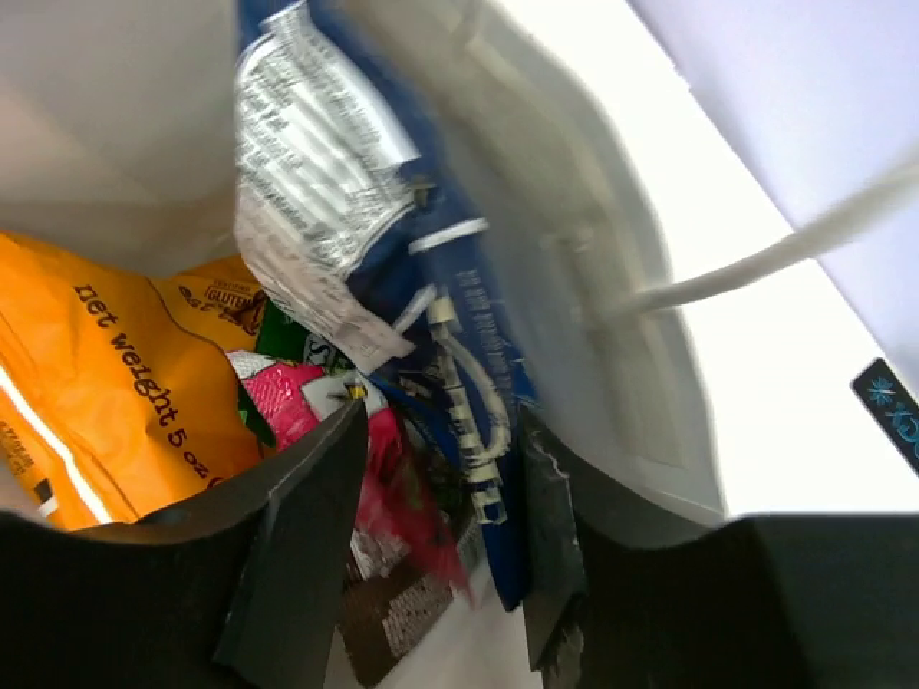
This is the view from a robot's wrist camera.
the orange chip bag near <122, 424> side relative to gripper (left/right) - left
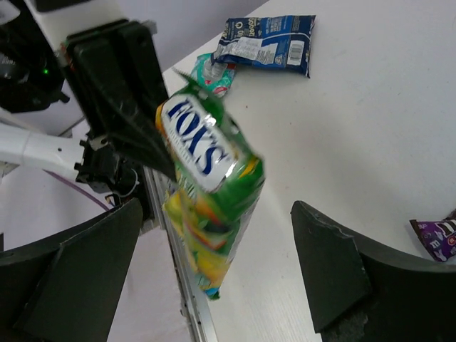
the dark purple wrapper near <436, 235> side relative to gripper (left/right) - right
